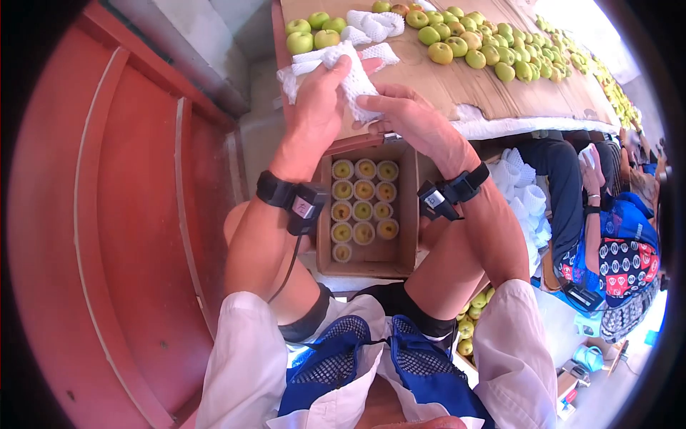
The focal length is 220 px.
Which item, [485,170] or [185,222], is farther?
[185,222]

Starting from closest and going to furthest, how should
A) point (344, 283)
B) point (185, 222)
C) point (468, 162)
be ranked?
point (468, 162) < point (185, 222) < point (344, 283)

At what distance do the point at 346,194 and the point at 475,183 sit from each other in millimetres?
559

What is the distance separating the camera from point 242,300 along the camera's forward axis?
0.27 meters

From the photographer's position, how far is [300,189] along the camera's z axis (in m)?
0.24

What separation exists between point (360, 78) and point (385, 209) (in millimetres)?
559

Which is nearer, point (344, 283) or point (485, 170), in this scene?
point (485, 170)

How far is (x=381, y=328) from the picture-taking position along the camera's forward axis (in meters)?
0.42

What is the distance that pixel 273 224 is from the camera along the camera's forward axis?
0.27 metres

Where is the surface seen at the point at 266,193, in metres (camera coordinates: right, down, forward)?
(-0.091, -0.034, 0.257)

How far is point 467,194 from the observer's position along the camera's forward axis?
25.4cm

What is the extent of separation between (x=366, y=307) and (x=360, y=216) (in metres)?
0.37

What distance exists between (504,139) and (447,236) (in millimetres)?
763

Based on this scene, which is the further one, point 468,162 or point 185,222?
point 185,222

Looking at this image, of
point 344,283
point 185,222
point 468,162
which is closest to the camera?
point 468,162

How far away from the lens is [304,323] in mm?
417

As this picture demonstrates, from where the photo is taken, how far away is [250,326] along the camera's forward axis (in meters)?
0.25

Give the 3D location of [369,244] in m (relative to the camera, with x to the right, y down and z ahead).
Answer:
(0.106, 0.082, 0.804)

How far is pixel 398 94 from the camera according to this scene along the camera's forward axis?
0.24 m

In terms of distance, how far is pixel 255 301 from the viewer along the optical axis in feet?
0.94

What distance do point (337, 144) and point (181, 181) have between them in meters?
0.41

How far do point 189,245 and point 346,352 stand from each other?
0.43m

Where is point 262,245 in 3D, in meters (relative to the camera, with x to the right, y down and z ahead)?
(-0.103, 0.030, 0.274)
